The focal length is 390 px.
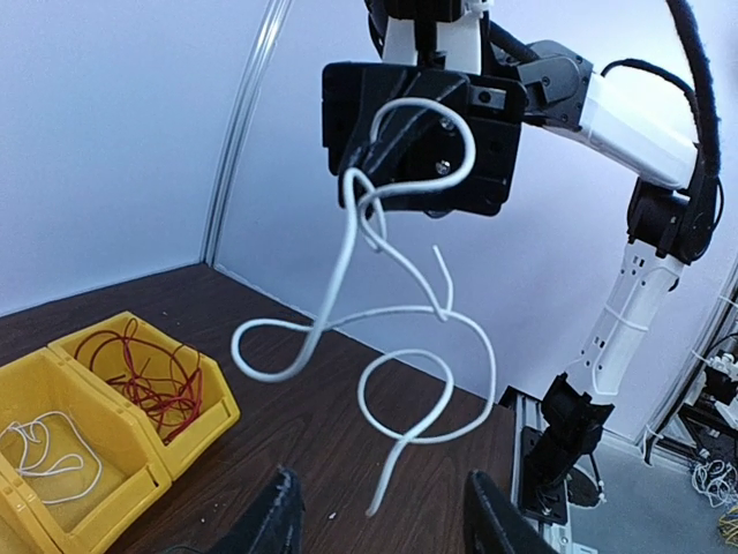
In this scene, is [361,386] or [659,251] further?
[361,386]

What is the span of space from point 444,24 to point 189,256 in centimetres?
78.4

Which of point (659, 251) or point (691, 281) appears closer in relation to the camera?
point (659, 251)

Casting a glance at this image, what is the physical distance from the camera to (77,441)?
0.282 meters

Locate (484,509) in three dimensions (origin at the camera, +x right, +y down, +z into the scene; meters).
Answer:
(0.023, 0.047, 0.073)

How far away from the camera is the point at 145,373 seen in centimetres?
38.5

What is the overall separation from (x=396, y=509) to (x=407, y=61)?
0.396m

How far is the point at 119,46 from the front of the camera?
42.0cm

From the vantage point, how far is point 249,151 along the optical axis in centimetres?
76.5

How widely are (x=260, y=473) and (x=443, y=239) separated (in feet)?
1.586

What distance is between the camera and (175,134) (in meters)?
0.618

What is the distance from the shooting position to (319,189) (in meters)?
0.732

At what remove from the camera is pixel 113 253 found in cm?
58.8

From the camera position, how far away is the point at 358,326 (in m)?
0.755

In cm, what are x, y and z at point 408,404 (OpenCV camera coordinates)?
(4.4, 17.2, 56.0)

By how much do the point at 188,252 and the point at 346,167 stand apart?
77.9 cm

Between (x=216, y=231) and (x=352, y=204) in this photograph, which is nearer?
(x=352, y=204)

